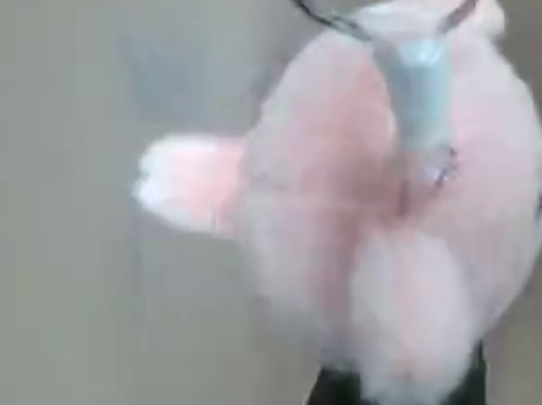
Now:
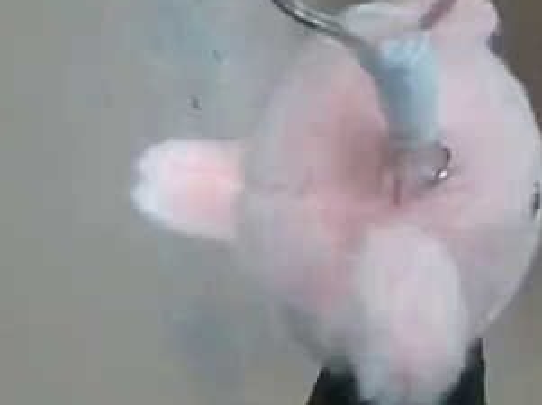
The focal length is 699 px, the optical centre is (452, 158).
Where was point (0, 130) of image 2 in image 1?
out of view
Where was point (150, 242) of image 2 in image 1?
out of view
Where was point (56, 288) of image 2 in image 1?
out of view
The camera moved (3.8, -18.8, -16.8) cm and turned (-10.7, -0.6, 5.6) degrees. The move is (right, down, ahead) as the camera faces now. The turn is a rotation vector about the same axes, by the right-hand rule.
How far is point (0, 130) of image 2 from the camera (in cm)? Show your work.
In image 1: out of view, so can't triangulate
Estimated depth ≈ 40.0 cm
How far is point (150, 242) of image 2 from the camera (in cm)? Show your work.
In image 1: out of view, so can't triangulate
Estimated depth ≈ 43.1 cm
